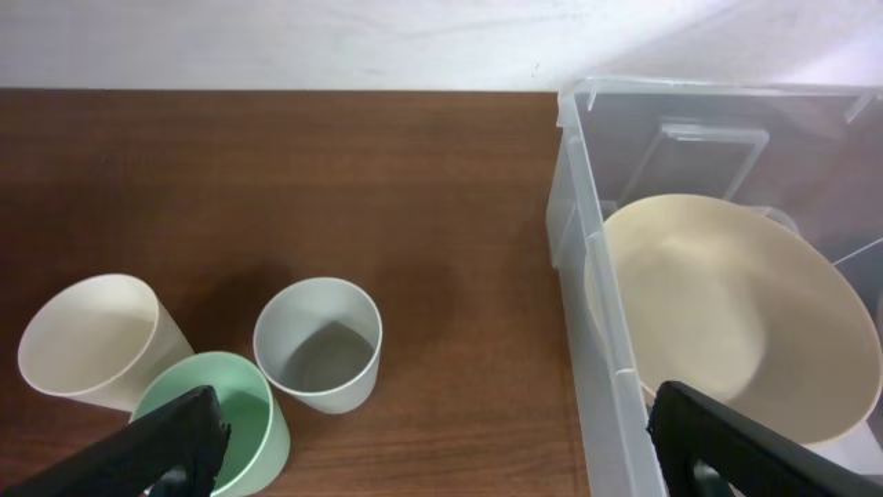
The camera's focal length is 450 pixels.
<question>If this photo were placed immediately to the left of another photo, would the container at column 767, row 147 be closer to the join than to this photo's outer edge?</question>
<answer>Yes</answer>
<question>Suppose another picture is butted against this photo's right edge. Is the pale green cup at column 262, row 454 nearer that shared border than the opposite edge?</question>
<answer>No</answer>
